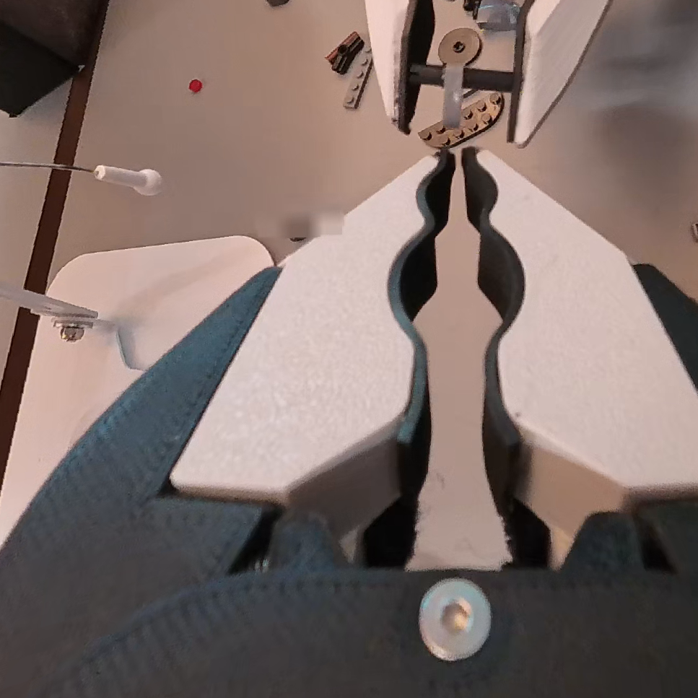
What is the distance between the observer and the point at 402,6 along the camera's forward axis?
116 mm

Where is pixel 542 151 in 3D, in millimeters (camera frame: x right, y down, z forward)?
(92, -94, 254)

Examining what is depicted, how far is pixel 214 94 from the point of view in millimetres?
364

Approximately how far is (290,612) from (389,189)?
3.02 inches

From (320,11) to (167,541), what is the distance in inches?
13.56

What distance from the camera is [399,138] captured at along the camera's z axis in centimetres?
29.4

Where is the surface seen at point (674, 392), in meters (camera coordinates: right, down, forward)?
(0.041, 0.005, 0.070)

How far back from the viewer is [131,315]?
1.200 ft

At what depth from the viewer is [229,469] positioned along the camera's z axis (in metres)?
0.073

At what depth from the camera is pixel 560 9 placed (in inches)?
4.11

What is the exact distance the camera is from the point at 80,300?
1.272ft

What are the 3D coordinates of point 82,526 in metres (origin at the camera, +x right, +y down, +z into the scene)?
(-0.026, 0.016, 0.072)

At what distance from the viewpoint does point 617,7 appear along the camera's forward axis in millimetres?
239

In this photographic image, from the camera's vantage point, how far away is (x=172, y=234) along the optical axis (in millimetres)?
365
